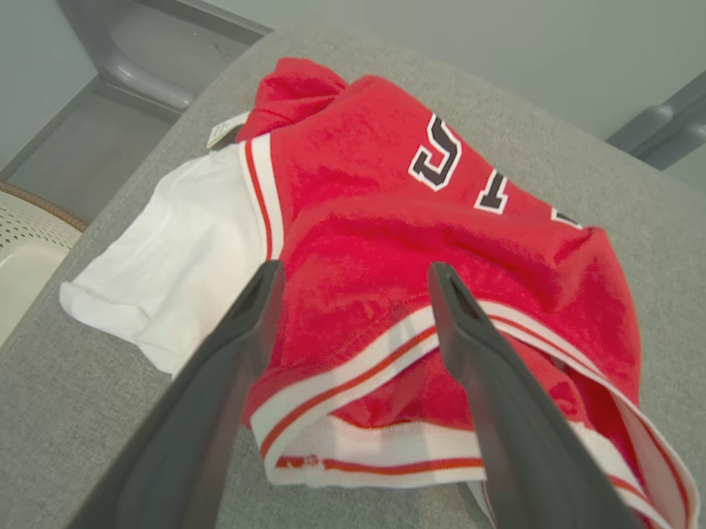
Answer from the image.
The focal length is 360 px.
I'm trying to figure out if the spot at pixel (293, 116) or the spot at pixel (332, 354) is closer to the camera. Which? The spot at pixel (332, 354).
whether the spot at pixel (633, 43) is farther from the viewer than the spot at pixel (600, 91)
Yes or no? No
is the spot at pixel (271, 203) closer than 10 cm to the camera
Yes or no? No
